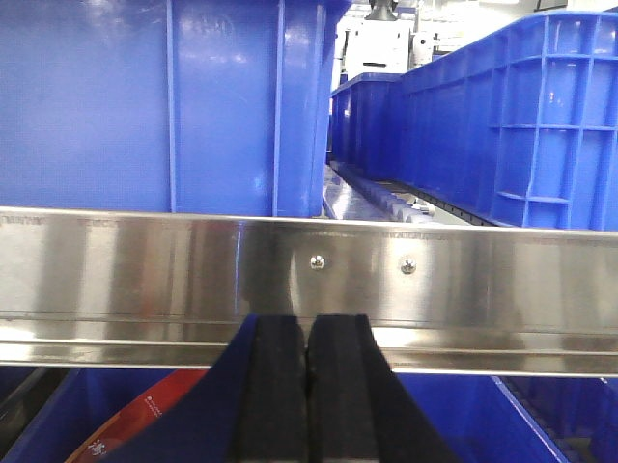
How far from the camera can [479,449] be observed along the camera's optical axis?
86.6 centimetres

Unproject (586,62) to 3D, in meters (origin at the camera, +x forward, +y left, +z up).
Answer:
(0.324, -0.194, 0.100)

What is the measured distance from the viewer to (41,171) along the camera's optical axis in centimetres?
31.1

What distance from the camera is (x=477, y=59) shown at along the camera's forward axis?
418 mm

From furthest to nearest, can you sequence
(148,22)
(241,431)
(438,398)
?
1. (438,398)
2. (148,22)
3. (241,431)

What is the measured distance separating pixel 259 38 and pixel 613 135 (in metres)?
0.250

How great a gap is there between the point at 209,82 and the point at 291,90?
0.052m

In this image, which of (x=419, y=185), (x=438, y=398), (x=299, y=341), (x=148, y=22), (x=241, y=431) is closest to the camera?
(x=241, y=431)

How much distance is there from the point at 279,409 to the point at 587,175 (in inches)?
12.94

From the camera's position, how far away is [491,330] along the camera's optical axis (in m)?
0.312

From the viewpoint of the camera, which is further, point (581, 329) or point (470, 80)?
point (470, 80)

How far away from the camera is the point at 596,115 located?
0.331 m

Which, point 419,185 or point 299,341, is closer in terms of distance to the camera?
point 299,341

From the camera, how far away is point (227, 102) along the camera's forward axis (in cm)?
30.7

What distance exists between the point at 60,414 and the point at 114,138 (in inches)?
24.41

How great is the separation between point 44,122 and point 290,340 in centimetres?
27.4

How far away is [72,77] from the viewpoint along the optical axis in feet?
0.980

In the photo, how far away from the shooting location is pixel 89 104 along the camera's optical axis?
11.90 inches

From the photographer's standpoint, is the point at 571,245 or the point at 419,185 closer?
the point at 571,245

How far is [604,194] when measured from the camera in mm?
326

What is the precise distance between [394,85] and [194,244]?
0.554 meters

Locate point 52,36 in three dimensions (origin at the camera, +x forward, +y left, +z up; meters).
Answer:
(0.294, 0.151, 0.107)

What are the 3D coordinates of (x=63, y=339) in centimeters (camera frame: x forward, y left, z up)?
(30.1, 14.8, -8.1)
